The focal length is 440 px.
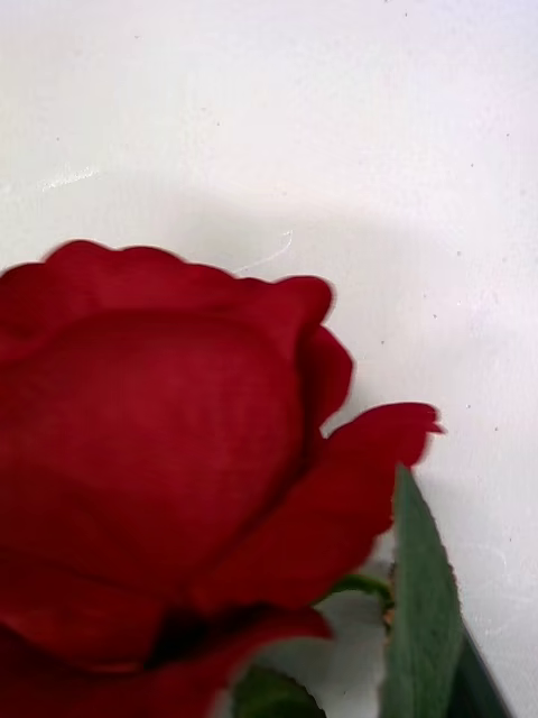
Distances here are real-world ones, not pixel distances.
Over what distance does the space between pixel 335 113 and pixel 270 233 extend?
39 mm

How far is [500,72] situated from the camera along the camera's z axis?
0.118 metres

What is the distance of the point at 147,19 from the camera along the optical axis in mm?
127

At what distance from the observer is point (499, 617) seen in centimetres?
10.1

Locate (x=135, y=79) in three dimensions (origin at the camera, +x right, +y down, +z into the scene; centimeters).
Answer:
(-3.7, -8.0, 12.4)

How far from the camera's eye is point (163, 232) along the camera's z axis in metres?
0.118

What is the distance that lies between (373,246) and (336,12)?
0.070 meters

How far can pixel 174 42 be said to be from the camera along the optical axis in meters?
0.125

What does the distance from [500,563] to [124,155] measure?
0.142m

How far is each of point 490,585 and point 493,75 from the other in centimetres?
13.1

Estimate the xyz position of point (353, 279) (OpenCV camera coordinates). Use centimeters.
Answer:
(2.3, -2.1, 11.3)

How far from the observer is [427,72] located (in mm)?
119

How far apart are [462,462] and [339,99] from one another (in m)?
0.101

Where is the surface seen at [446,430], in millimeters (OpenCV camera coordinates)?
(45, 17, 107)

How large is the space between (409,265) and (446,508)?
6.1 cm

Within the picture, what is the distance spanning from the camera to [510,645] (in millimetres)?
100

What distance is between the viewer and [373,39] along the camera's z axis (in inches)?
4.79

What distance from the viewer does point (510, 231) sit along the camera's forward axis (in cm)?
11.2
